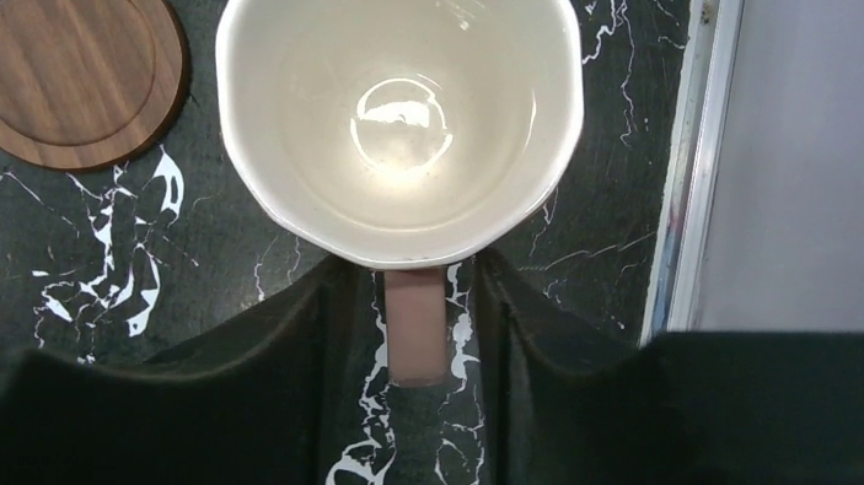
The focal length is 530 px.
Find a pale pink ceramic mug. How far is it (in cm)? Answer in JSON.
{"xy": [402, 103], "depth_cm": 14.7}
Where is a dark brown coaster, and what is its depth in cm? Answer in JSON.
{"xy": [69, 54], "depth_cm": 21.4}
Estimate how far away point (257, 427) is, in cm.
6.6
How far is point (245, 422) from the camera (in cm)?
6.2
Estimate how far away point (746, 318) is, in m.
0.236
